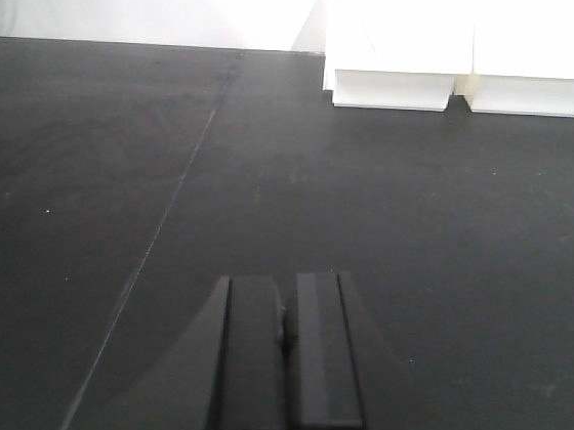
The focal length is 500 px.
the spot at [487, 95] distance from viewpoint	0.56 meters
the spot at [47, 330] distance from viewpoint	0.31 meters
the spot at [214, 223] distance from viewpoint	0.39 meters
the spot at [534, 363] distance from viewpoint	0.30 meters
the spot at [36, 73] distance from viewpoint	0.65 meters
the spot at [395, 242] distance from viewpoint	0.38 meters
the spot at [117, 53] camera range	0.72 meters
